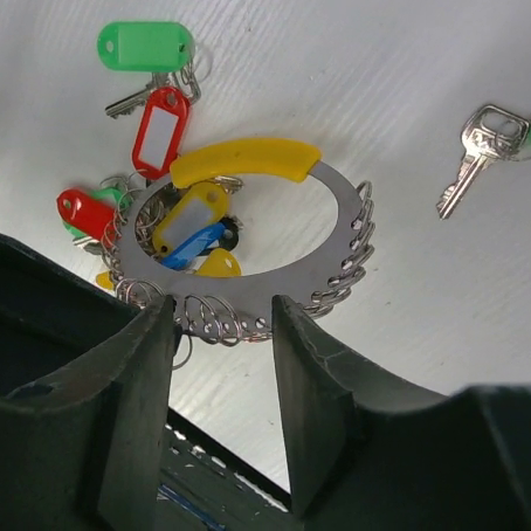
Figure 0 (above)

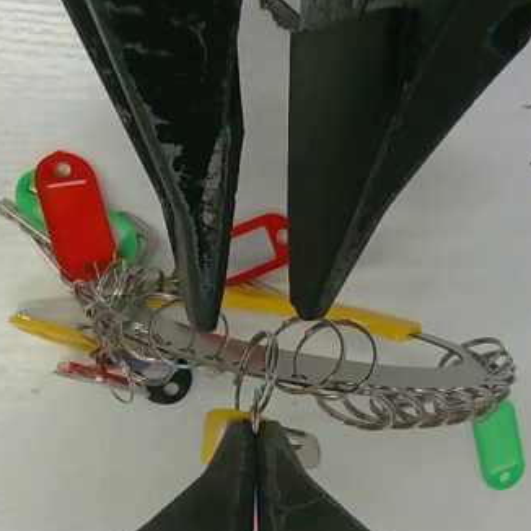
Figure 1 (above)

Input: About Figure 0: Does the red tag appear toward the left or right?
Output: left
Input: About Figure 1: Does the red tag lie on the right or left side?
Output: left
